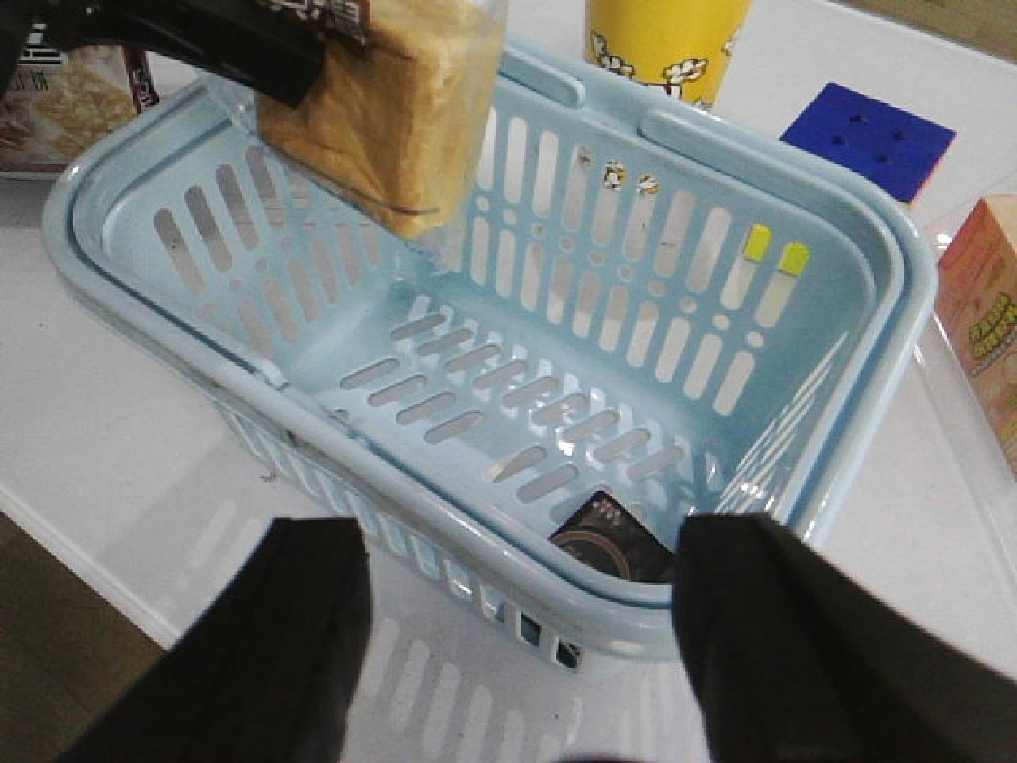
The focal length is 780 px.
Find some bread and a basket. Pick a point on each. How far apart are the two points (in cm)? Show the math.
Bread: at (386, 127), depth ≈ 25.5 cm
Basket: at (672, 318), depth ≈ 42.1 cm
Offset in the image plane ≈ 13.9 cm
Depth offset = 42.1 - 25.5 = 16.6 cm
Distance = √(offset in the image plane² + depth offset²) = √(13.9² + 16.6²) = 21.7 cm
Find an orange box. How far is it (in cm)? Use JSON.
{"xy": [976, 309], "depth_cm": 48.4}
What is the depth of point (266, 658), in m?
0.082
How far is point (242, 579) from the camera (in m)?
0.095
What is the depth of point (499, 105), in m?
0.398
